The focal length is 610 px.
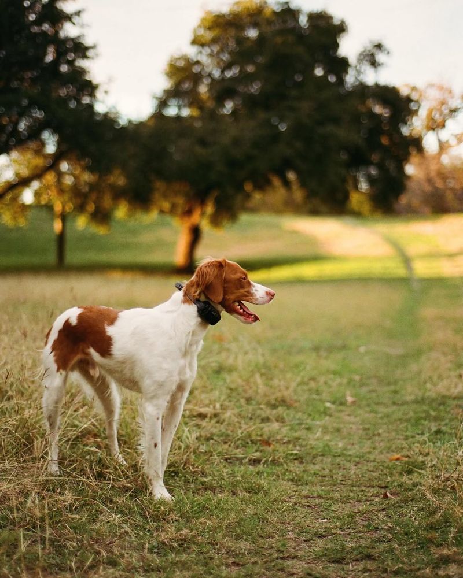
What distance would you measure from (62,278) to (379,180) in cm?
1328

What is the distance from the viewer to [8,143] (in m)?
16.7

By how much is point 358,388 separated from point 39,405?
13.0 feet

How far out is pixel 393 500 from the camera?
410cm

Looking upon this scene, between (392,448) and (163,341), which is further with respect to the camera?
(392,448)

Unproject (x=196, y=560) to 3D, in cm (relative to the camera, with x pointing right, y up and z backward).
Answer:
(-19, -147, -328)

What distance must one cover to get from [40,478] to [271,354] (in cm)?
513

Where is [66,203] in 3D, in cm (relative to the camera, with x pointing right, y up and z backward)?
(-670, 346, -2464)

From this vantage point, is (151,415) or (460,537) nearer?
(460,537)

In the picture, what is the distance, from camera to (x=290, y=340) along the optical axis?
10.0 m

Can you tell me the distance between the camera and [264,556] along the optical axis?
338 centimetres

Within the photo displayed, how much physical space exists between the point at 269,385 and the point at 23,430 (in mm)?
3242

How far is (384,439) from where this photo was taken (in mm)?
5449

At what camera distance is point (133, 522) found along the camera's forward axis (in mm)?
3660

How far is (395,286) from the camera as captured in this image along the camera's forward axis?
19516 millimetres

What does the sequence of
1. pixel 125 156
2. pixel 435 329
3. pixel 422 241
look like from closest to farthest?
pixel 435 329 → pixel 125 156 → pixel 422 241

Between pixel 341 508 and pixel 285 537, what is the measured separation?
1.94 ft

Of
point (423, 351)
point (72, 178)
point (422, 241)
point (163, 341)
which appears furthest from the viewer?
point (422, 241)

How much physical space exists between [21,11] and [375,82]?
1493 cm

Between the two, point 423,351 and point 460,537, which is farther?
point 423,351

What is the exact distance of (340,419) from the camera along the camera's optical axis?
20.0 ft

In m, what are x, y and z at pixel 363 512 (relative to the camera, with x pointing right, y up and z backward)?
(0.86, -1.46, -3.97)

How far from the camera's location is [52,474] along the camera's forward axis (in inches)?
160
